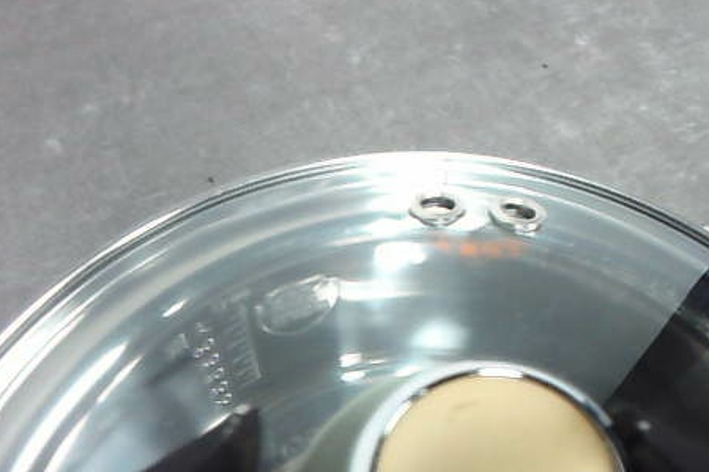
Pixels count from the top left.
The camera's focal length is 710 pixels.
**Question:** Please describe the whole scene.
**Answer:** A round, clear, shiny object with a silvery rim, which looks like a glass pot lid, fills the lower part of the view against a mottled grey surface. It has a tan disc with a shiny ring around it, two small metal-ringed holes near the rim, and some faint orange and raised markings. Dark shapes show at the bottom and right edges.

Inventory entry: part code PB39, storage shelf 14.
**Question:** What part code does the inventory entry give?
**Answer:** The part code in the entry is PB39.

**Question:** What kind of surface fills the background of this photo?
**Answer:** It is a plain, mottled grey surface.

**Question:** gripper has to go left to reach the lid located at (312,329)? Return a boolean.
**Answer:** True

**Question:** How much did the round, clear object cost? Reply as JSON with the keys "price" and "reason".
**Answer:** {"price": null, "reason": "I can't tell what it cost from the photo."}

